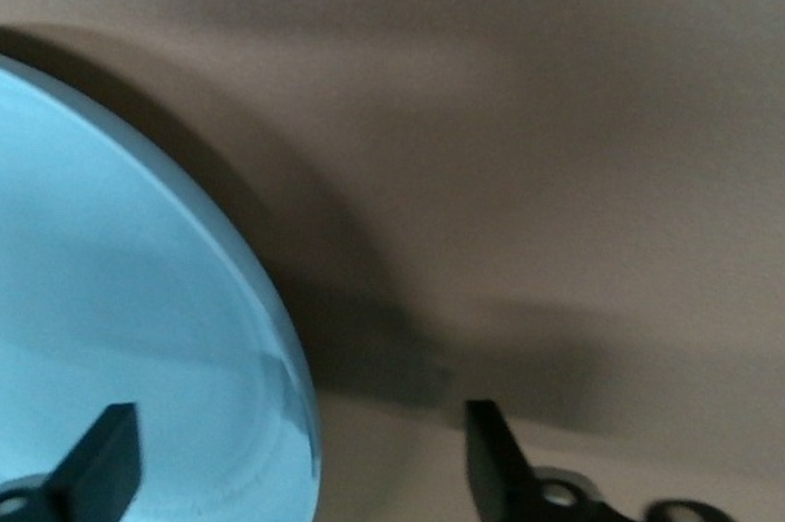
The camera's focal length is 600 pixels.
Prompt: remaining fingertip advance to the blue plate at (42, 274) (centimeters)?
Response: The blue plate at (42, 274): 2 cm.

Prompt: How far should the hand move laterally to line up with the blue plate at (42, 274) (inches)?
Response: Close to 3 in left.

